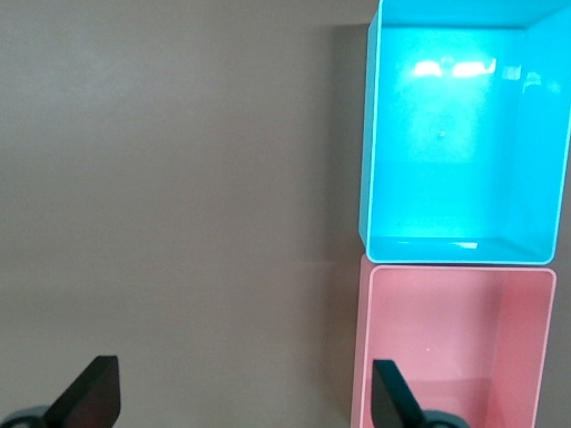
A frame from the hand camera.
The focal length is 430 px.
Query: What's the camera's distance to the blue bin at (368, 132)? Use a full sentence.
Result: The range from the camera to the blue bin at (368, 132) is 55.8 cm.
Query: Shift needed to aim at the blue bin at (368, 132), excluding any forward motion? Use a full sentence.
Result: The sideways and vertical offset from the gripper's axis to the blue bin at (368, 132) is 13.3 cm to the right and 11.6 cm up.
